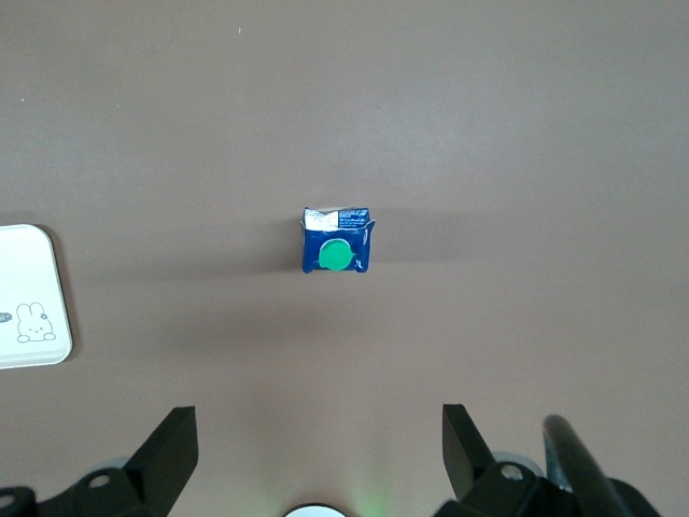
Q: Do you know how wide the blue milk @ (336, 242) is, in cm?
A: Best guess: 6.9 centimetres.
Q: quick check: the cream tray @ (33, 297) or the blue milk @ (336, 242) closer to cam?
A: The blue milk is closer.
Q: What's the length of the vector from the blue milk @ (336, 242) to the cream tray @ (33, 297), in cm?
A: It's about 52.4 centimetres.
